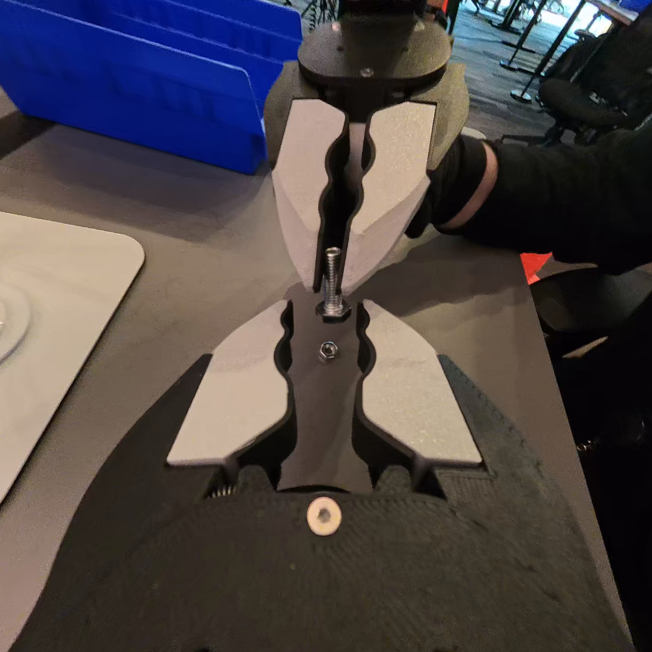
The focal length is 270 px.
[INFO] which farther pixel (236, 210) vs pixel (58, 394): pixel (236, 210)
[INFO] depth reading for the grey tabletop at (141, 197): 0.278 m
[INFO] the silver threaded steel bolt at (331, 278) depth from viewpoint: 0.109 m
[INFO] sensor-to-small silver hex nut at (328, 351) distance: 0.228 m
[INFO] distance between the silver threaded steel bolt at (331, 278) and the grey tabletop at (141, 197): 0.277 m
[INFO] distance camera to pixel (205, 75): 0.240 m
